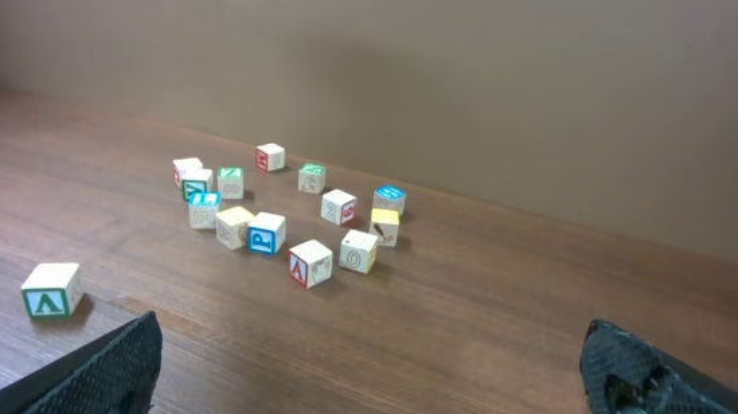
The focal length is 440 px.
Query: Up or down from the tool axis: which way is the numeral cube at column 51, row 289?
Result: Down.
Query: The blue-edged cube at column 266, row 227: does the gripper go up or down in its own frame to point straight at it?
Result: Down.
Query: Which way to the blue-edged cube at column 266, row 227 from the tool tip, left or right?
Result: Left.
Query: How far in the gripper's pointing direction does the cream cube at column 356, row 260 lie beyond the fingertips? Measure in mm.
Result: 285 mm.
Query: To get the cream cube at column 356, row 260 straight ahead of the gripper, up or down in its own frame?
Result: Down.
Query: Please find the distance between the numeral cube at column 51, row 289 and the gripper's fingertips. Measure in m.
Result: 0.336 m.
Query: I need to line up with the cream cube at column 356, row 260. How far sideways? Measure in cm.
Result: Left 1.7 cm.
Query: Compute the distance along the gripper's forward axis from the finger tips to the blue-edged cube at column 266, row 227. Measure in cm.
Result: 30.3 cm.
